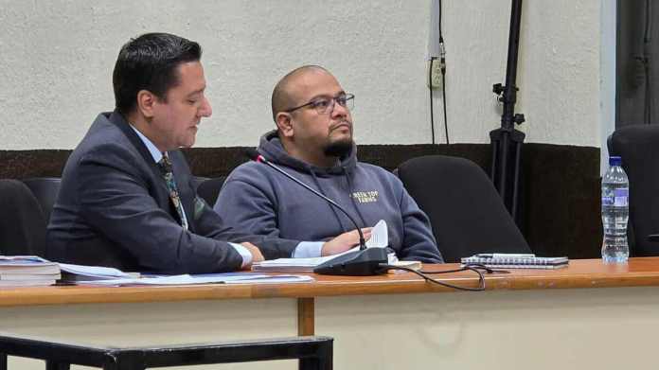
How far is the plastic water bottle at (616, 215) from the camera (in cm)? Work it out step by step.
Opposite edges: (614, 155), (614, 262)
Physical size: about 29.8 cm
Apparent size = 262 - 155 = 107 px
Focal length: about 2100 px
Depth = focal length * physical size / apparent size = 2100 * 29.8 / 107 = 584.9 cm
